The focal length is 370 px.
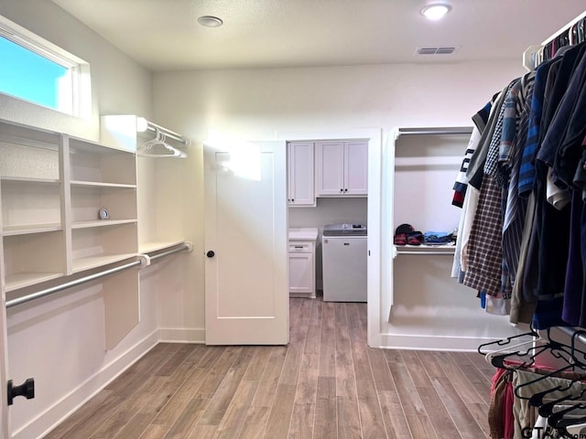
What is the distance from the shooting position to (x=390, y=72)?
3373mm

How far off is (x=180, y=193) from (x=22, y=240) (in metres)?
1.69

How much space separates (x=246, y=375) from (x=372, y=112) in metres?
2.50

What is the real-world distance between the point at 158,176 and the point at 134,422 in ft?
6.98

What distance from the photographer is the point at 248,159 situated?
3.46m

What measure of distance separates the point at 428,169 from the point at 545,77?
220 cm

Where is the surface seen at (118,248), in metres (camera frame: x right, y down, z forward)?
(-1.25, 0.21, 2.68)

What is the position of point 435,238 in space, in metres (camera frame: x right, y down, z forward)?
(1.23, 0.16, 3.21)

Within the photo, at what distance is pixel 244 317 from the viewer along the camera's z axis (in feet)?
11.6

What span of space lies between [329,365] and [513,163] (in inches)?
91.9

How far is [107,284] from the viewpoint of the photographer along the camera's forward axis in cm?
274

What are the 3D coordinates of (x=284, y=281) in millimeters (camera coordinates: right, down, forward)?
(-82, 584, 3521)

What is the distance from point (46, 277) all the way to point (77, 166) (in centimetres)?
88

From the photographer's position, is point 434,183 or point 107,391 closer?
point 107,391

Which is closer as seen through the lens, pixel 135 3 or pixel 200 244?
pixel 135 3

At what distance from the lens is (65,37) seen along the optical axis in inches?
94.4

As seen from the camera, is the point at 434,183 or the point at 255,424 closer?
the point at 255,424

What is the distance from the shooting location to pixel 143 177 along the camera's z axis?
3.34 m

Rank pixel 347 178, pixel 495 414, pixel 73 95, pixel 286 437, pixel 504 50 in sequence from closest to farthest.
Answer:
pixel 495 414, pixel 286 437, pixel 73 95, pixel 504 50, pixel 347 178

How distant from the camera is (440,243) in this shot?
3188 millimetres

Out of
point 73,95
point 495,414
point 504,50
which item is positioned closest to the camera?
point 495,414

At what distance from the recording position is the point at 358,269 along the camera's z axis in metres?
5.02

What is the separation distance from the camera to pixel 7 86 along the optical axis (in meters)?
2.02
